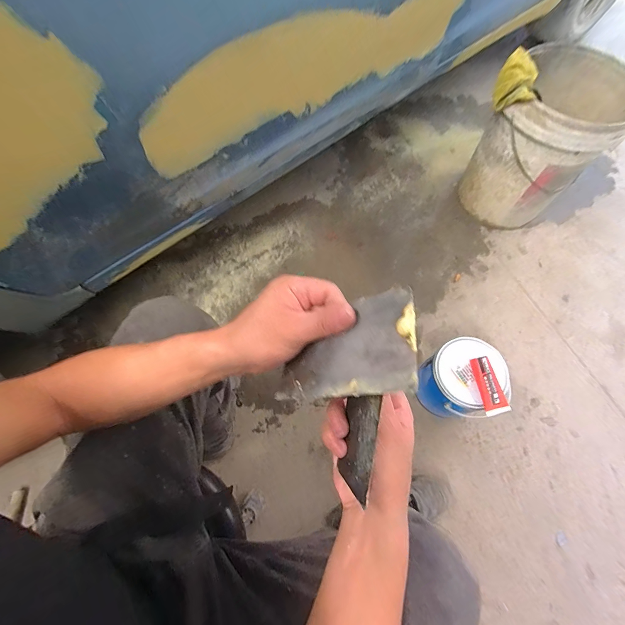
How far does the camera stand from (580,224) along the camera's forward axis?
101.9cm

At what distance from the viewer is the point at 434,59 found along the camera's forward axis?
82.6 centimetres

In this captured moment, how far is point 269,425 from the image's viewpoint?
78.5 cm

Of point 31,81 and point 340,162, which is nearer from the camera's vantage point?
point 31,81

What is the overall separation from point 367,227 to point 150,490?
90.1 cm

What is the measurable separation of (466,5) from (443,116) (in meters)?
0.48

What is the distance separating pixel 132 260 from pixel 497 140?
3.119ft

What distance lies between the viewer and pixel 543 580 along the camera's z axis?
2.140 ft

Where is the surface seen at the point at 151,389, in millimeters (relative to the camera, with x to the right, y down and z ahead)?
(-151, 73, 296)

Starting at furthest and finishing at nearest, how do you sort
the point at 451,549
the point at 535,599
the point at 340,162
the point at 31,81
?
the point at 340,162
the point at 535,599
the point at 31,81
the point at 451,549

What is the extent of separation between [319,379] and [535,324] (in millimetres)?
898

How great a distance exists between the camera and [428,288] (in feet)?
3.09

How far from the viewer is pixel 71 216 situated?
0.52m

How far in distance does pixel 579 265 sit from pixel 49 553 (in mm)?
1330

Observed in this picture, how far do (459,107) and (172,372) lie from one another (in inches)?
57.26

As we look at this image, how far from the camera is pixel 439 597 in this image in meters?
0.27

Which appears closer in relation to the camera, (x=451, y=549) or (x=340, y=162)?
(x=451, y=549)

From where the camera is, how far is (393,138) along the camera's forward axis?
3.932ft

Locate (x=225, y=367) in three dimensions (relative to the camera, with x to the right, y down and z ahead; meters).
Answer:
(-0.076, 0.049, 0.277)

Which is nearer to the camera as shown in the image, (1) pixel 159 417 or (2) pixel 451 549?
(2) pixel 451 549

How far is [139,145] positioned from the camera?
19.81 inches

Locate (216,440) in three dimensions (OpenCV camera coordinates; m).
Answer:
(-0.212, 0.284, 0.690)

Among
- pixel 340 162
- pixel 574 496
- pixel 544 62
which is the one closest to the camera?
pixel 574 496
